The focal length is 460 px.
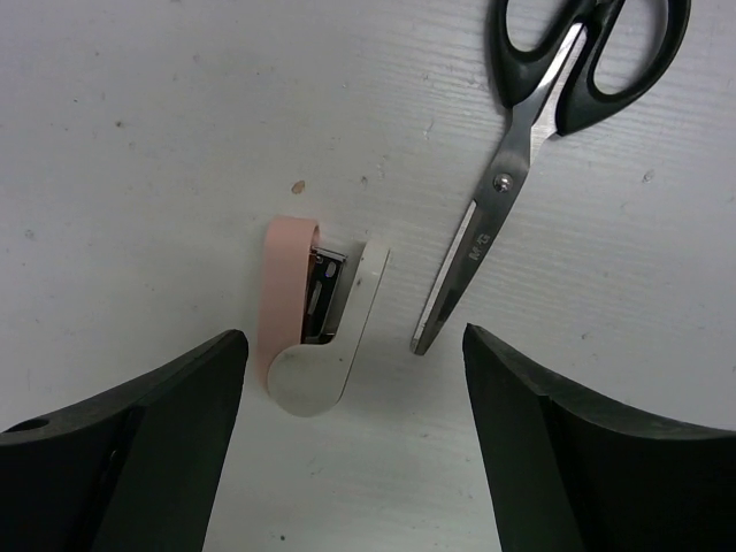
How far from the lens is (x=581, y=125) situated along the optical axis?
0.16 m

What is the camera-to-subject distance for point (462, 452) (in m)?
0.18

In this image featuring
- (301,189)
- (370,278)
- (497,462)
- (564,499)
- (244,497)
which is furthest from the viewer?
(244,497)

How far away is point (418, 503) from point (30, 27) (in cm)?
23.4

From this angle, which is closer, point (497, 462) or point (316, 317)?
point (497, 462)

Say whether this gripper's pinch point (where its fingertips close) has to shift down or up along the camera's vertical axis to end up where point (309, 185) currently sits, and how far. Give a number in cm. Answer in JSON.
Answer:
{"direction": "up", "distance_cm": 5.4}

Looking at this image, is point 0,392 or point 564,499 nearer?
point 564,499

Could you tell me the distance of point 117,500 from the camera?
0.07 m

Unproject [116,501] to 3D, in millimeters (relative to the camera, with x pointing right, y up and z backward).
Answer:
(-42, -37, -74)

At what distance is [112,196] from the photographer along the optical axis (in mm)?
171

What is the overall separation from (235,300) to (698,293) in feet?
0.59

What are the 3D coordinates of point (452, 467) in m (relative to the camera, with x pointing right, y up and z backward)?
(0.034, -0.077, -0.185)

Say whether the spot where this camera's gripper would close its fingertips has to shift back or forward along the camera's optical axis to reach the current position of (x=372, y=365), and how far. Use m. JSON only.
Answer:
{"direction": "forward", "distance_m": 0.030}

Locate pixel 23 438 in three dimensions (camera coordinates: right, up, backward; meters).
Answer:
(-0.048, -0.022, -0.063)

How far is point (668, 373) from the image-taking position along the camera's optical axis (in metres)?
0.18

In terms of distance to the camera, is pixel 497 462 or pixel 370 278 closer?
pixel 497 462

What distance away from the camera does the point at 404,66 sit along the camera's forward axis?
0.16 metres

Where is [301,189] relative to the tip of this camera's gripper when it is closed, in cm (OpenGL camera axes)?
(-2.0, 5.3, -2.0)

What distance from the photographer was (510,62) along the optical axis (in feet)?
0.51

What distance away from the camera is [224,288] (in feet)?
0.57

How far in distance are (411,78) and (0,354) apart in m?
0.19

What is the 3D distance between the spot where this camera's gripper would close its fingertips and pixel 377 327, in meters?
0.03

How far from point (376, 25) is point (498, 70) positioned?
0.05 m

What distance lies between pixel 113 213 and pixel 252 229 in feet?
0.18

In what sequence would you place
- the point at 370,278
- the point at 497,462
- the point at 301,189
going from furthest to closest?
the point at 301,189 > the point at 370,278 > the point at 497,462

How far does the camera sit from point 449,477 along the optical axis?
0.19 meters

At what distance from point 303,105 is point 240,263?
63 millimetres
